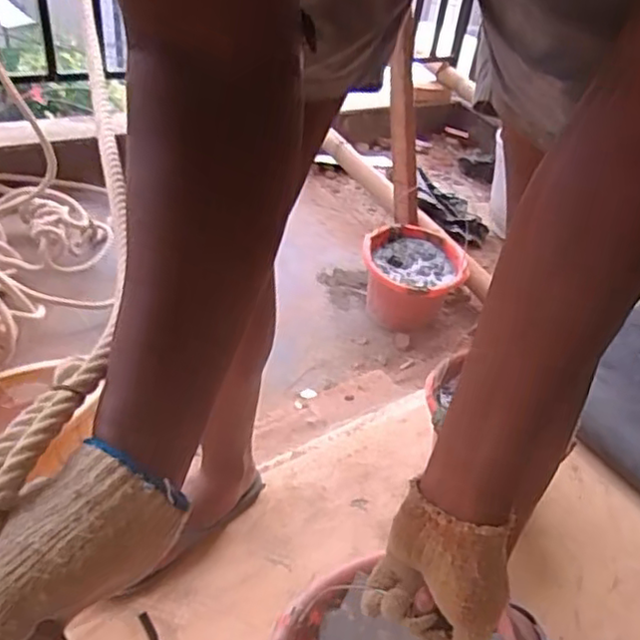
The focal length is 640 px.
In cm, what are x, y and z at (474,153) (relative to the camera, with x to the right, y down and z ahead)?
(55.7, -58.4, 229.3)

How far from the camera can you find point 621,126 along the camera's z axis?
1.129 feet

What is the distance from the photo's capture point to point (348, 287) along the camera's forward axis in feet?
5.135

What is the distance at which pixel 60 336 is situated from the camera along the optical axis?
4.256 feet

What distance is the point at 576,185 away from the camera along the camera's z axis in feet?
1.218

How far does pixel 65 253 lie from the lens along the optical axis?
4.576ft

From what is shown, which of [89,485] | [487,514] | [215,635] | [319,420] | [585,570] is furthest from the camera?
[319,420]

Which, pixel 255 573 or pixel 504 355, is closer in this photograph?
pixel 504 355

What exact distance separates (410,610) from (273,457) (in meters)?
0.622

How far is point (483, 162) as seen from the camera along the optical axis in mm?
2267

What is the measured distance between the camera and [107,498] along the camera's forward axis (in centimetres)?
33.5

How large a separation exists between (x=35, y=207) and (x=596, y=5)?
1.334 m

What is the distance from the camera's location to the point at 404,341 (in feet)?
4.642

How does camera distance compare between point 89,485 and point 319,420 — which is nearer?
point 89,485

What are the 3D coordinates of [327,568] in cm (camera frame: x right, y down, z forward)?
(1.3, 34.9, 87.8)

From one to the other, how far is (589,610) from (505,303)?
0.686m

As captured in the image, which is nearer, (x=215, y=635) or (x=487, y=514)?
(x=487, y=514)

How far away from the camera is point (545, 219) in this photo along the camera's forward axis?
0.387 meters

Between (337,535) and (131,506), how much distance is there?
63.7 centimetres

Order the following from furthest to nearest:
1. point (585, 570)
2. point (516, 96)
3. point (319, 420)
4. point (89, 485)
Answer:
point (319, 420)
point (585, 570)
point (516, 96)
point (89, 485)

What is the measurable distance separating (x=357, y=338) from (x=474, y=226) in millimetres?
658

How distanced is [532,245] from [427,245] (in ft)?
3.707

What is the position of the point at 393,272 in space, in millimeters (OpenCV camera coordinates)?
(165, -98, 1392)
